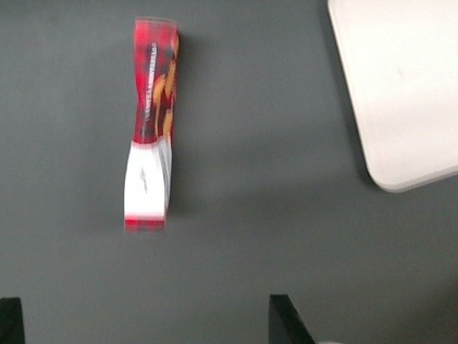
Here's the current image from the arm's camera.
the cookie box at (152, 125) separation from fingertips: 281 mm
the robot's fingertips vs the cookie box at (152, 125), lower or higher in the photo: lower
